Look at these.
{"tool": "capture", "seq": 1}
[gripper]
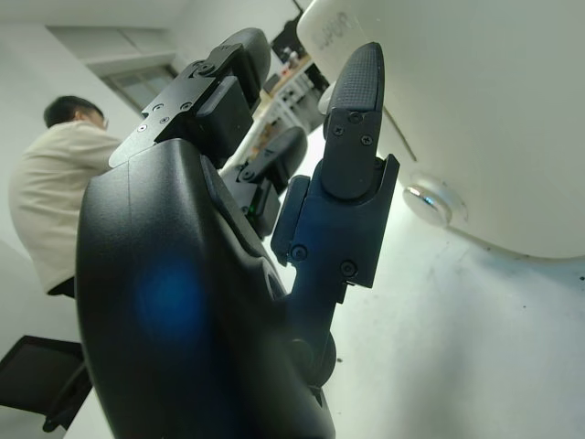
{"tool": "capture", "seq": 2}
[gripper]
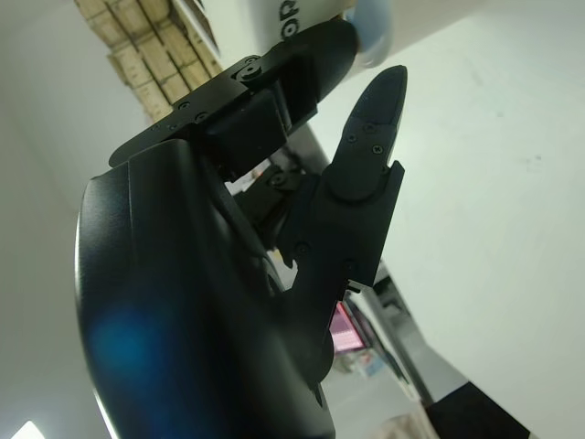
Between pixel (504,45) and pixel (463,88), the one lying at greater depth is pixel (463,88).
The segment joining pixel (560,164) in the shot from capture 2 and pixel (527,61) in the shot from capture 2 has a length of 68 millimetres.
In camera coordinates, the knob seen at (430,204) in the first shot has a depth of 121 millimetres.
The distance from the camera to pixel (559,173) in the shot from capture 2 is 169 millimetres.
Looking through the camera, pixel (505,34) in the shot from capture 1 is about 65 millimetres away.
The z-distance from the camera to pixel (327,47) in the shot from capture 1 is 110 millimetres.
